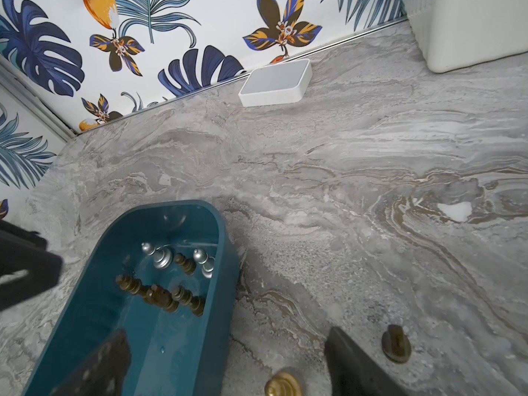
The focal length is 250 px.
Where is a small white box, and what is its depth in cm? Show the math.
Pixel: (276, 82)
Opposite edges: (239, 90), (311, 78)
Size in pixels = √((311 - 239)² + (90 - 78)²) = 73 px
True size ≈ 11.6 cm
Distance = focal length · true size / size in pixels = 250 · 11.6 / 73 = 39.7 cm
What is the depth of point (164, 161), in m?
0.445
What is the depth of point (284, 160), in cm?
32.2
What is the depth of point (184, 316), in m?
0.257
